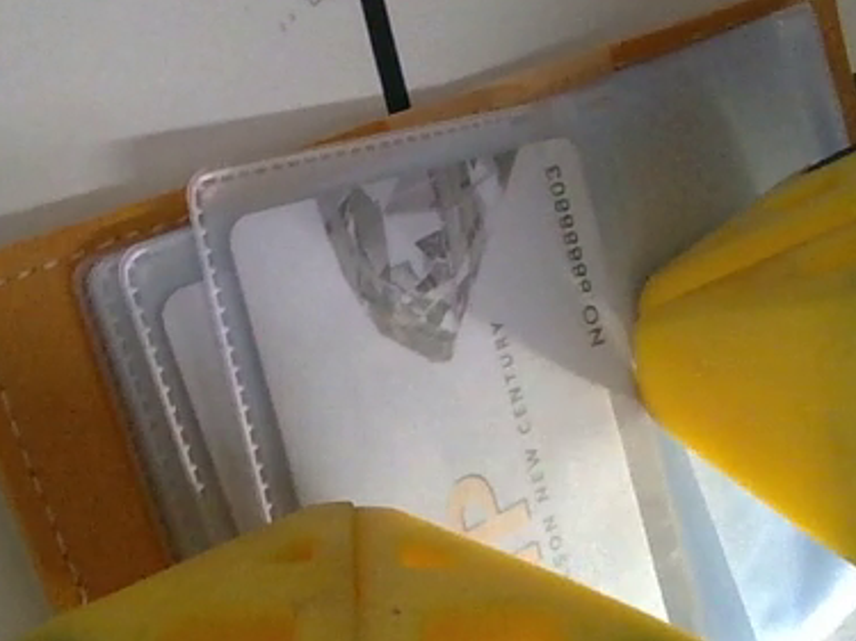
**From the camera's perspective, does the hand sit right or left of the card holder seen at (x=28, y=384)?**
right

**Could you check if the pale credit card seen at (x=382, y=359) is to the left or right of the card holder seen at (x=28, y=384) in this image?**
right

